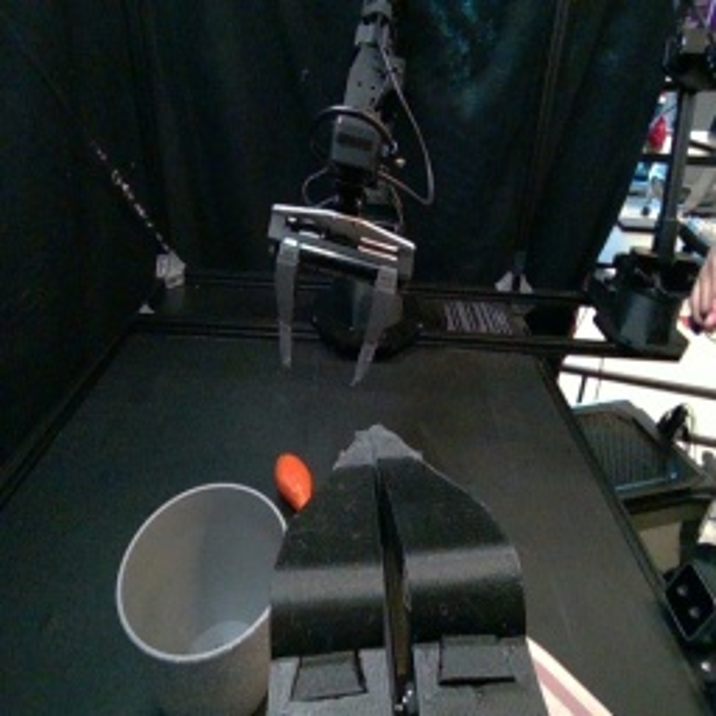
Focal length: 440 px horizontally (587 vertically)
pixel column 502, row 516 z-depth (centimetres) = 54.4
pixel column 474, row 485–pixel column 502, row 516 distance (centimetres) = 4.9
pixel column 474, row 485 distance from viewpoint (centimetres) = 58.1
